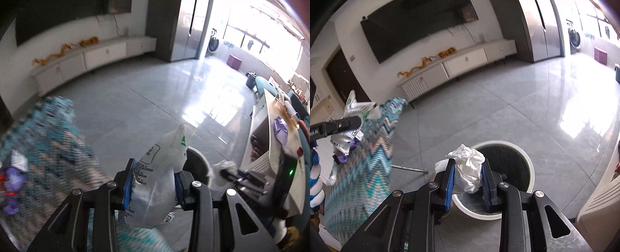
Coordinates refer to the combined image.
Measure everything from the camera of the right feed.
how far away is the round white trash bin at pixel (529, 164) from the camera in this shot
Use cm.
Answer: I'd estimate 28.3 cm.
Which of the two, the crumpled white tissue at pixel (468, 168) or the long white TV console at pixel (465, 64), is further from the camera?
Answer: It's the long white TV console.
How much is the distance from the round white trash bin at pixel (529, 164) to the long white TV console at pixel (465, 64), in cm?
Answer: The distance is about 149.1 cm.
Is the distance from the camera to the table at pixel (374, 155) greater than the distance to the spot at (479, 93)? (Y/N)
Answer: N
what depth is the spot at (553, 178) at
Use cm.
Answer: The spot at (553, 178) sits about 42.6 cm away.
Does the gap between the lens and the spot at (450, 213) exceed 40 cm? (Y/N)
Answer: Y
